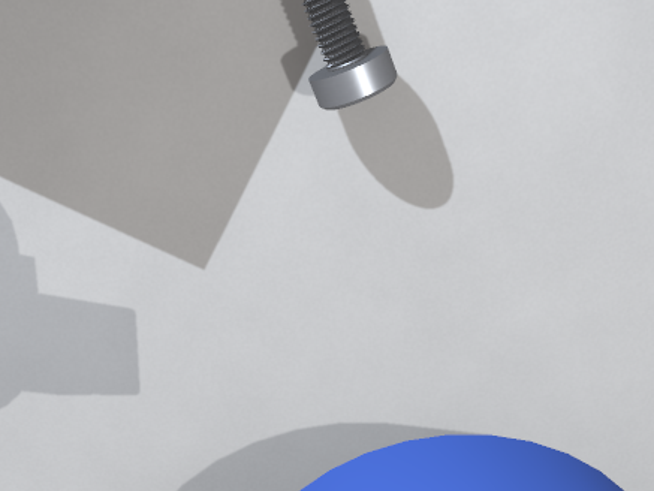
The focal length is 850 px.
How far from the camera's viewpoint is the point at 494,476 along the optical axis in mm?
176

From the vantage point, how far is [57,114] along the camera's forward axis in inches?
6.36

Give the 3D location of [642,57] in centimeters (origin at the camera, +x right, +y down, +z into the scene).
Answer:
(5.9, -3.5, 16.4)

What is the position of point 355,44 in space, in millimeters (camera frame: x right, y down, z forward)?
(5, -35, 151)

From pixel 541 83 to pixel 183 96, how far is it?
6.8 centimetres

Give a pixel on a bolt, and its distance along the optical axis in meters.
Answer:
(332, 26), 0.148 meters

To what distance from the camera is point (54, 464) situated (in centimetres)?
18.8

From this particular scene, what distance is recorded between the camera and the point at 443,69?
0.534 ft

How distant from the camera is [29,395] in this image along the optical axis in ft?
0.597

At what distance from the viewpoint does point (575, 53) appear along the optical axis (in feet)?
0.535

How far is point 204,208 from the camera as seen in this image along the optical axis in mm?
170

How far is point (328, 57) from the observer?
5.99 inches

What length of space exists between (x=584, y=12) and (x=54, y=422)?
0.138 meters
